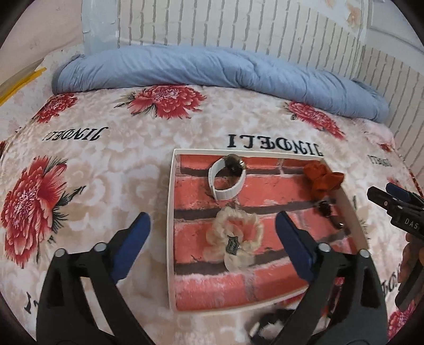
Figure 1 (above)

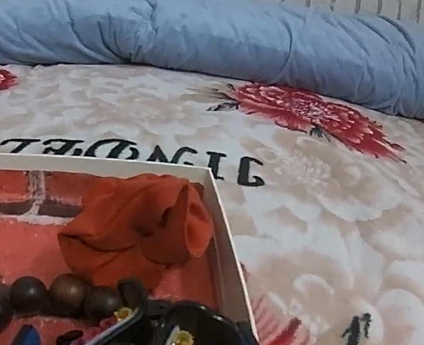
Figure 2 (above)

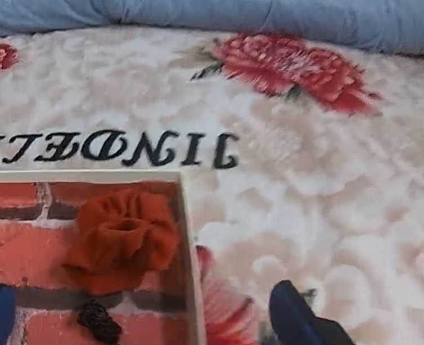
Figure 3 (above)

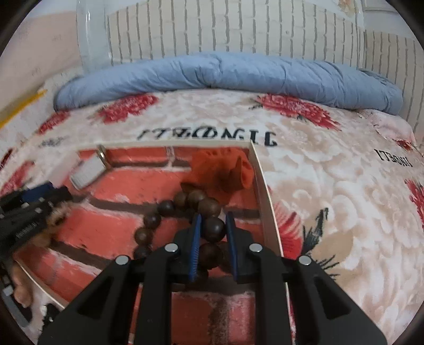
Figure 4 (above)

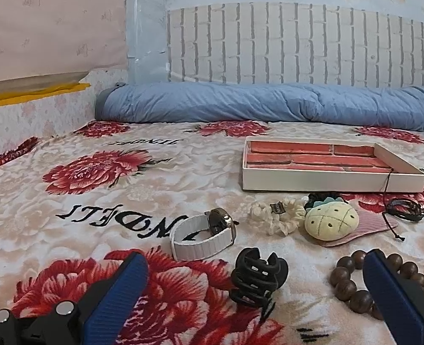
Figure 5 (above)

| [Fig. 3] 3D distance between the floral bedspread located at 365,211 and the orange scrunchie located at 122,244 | 0.230 m |
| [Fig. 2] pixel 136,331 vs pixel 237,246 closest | Pixel 136,331 |
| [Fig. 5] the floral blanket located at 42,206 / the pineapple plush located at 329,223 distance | 0.445 m |
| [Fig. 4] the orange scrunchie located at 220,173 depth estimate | 0.146 m |
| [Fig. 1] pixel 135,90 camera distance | 0.531 m |
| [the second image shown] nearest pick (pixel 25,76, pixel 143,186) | Pixel 143,186 |
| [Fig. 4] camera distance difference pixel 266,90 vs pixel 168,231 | 0.368 m |
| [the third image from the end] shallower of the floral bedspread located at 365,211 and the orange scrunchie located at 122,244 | The orange scrunchie |
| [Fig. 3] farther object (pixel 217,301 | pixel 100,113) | Pixel 100,113 |
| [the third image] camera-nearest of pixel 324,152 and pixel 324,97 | Pixel 324,152 |
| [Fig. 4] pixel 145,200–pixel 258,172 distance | 0.139 m |
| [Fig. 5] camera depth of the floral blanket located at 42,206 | 0.387 m |
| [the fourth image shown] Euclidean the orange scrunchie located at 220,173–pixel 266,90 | 0.522 m |
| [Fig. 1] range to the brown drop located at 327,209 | 0.235 m |
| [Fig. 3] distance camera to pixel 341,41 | 0.622 m |
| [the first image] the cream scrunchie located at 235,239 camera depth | 0.188 m |
